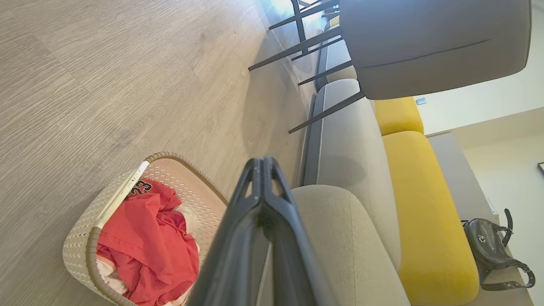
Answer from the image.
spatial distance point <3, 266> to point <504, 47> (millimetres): 1270
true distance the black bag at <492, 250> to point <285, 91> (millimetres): 1629
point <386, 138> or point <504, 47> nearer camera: point <504, 47>
